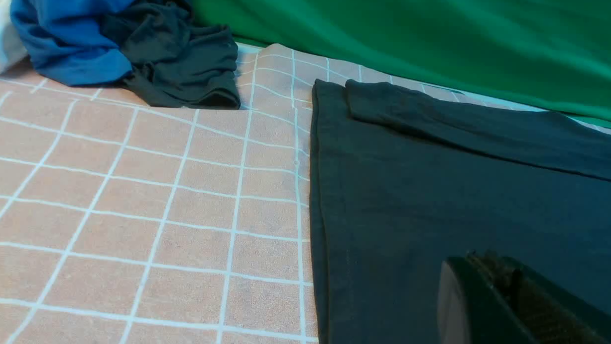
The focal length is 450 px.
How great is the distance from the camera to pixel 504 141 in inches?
21.37

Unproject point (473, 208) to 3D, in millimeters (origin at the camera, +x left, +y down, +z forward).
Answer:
(-152, 33, 405)

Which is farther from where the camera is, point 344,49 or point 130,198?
point 344,49

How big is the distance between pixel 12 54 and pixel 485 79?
0.590 meters

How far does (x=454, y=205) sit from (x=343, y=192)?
106 mm

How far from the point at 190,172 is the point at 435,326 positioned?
21.1cm

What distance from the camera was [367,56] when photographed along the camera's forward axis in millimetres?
635

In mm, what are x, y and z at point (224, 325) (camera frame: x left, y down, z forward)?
(45, 86, 250)

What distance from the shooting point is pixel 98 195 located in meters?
0.310

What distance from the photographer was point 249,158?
38.8 cm

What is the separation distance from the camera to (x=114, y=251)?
0.900 ft

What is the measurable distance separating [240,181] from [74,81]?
0.194 m

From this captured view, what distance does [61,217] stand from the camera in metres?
0.286

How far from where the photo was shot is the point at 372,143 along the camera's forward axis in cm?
44.8

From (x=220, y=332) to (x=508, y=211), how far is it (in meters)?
0.295

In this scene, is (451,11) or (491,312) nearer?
(491,312)

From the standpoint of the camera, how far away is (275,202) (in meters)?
0.349

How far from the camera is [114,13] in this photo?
1.523 ft

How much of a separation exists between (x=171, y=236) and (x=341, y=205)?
0.135 meters

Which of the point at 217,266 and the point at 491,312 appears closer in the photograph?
the point at 491,312

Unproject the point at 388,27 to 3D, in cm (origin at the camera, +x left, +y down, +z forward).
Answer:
(-11.3, -19.8, 61.9)

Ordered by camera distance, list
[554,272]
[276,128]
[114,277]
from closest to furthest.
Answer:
1. [114,277]
2. [554,272]
3. [276,128]

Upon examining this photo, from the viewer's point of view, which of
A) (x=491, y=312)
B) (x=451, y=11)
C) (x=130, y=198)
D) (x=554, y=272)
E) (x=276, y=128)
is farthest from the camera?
(x=451, y=11)
